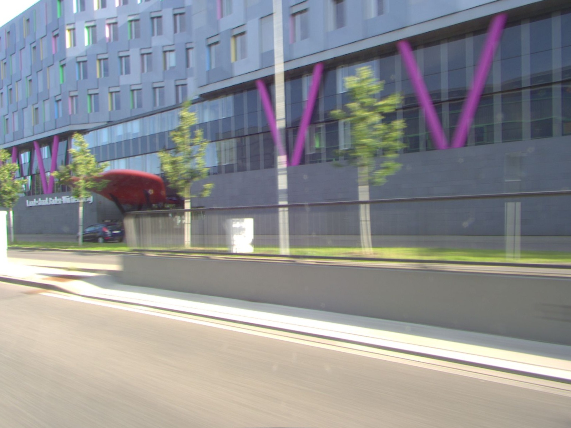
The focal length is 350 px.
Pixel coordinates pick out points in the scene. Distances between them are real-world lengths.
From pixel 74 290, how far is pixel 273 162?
21408 millimetres

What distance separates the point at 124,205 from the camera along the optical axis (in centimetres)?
4106

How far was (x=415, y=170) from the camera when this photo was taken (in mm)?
21619

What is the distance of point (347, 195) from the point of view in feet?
78.0

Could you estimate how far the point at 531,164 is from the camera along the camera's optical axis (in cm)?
1873

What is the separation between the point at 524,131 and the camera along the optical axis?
19922mm

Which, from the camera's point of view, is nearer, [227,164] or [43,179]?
[227,164]

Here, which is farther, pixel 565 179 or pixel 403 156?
pixel 403 156

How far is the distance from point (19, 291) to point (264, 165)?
70.9ft

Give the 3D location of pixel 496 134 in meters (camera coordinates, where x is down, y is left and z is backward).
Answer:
(-4.39, -12.16, -20.56)

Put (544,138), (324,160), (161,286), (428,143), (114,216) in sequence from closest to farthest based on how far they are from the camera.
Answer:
(161,286) → (544,138) → (428,143) → (324,160) → (114,216)

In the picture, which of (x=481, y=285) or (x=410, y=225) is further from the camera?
(x=410, y=225)

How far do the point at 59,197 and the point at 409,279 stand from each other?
156ft

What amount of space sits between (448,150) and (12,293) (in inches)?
826

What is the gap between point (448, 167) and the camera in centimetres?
2069

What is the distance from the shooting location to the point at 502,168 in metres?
19.4

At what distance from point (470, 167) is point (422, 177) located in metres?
2.55

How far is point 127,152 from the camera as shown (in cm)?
3695

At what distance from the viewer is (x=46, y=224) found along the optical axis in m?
43.6

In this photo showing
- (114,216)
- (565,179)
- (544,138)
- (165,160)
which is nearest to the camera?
(165,160)

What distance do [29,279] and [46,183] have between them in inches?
1697

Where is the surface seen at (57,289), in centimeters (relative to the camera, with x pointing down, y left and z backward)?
(166, 522, -788)

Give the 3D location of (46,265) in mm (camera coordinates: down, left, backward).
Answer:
(1558, 7434, -10714)
